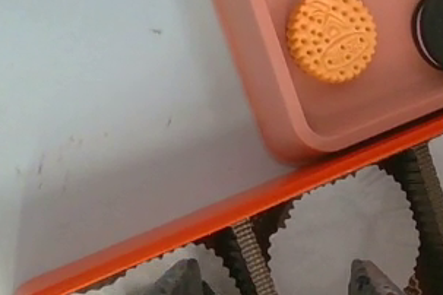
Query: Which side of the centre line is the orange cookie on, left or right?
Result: right
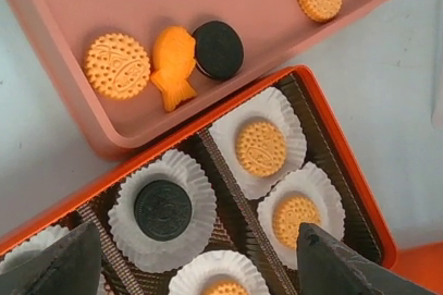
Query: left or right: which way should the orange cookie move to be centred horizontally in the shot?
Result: right
